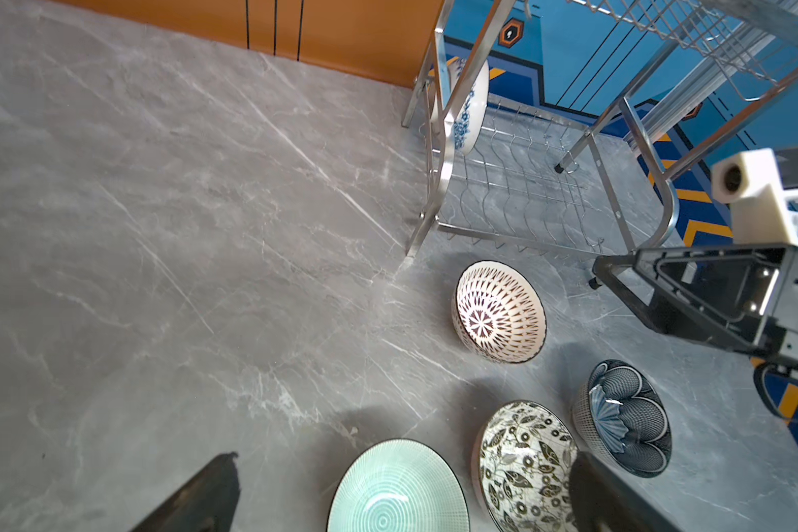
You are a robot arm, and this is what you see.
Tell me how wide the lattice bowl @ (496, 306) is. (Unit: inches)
It's about 4.3 inches across.
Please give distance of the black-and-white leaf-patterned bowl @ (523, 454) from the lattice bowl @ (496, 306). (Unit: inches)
About 6.1 inches apart.
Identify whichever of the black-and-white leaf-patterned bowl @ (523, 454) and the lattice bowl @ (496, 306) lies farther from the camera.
The lattice bowl is farther.
